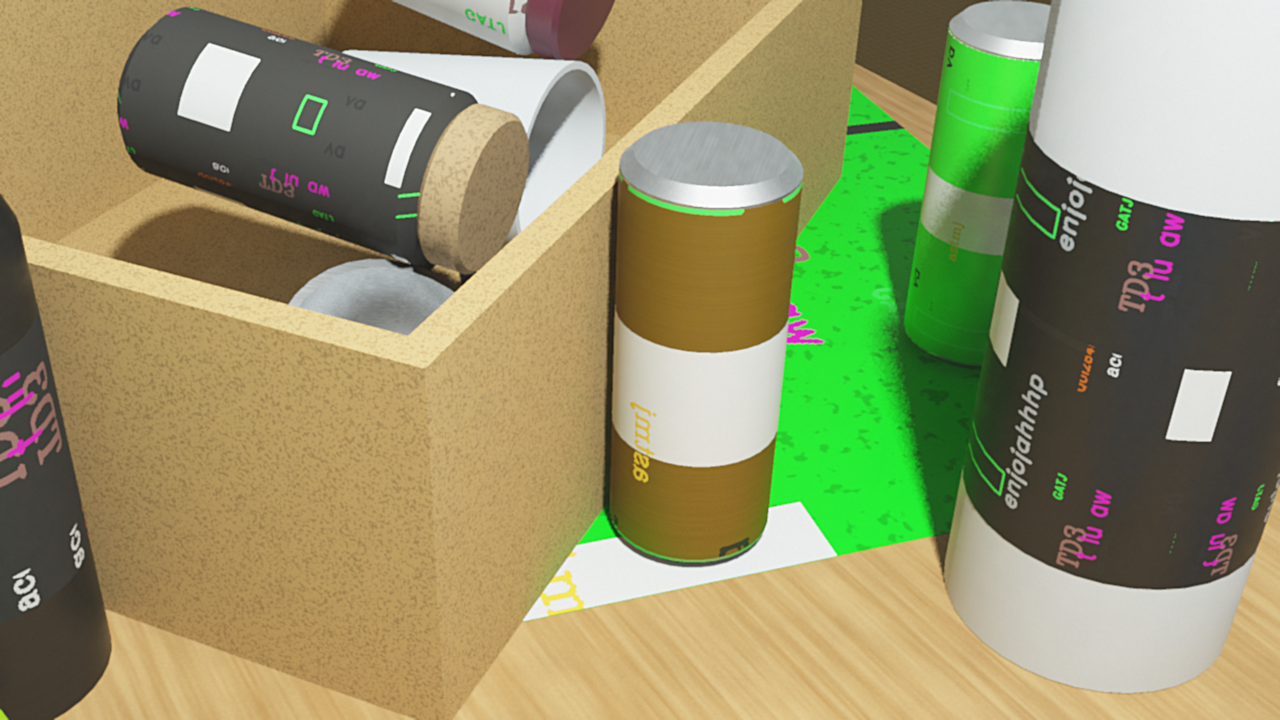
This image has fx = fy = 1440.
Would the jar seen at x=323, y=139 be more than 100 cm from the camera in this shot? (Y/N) N
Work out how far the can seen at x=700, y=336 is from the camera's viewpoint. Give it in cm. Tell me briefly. Looks like 41.5 cm.
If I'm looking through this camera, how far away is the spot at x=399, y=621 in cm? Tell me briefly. 38.8 cm, roughly.
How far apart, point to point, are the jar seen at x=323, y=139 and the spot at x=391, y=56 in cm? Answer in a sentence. That's roughly 15.6 cm.
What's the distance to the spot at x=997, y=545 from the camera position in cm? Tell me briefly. Estimated at 42.2 cm.
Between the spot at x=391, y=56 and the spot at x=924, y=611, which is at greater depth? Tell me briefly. Farther: the spot at x=391, y=56
